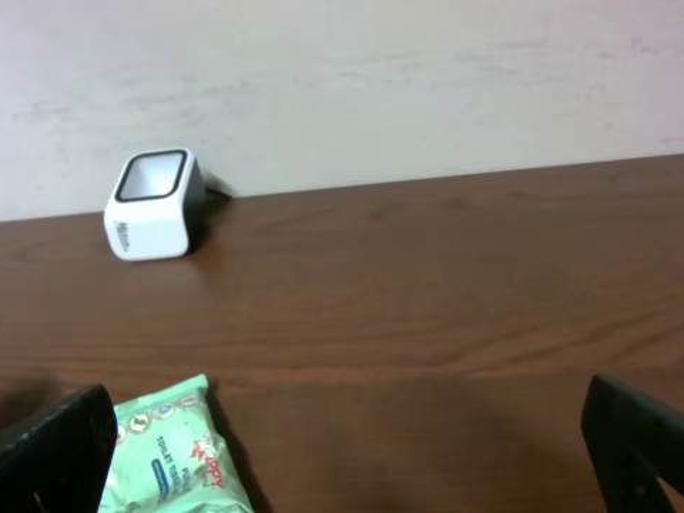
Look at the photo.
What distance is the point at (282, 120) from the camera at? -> 552 mm
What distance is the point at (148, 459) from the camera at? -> 252 mm
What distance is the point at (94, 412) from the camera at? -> 87 mm
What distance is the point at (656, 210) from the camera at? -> 456 mm
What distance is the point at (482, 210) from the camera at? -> 497 mm
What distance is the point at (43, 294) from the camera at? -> 462 mm
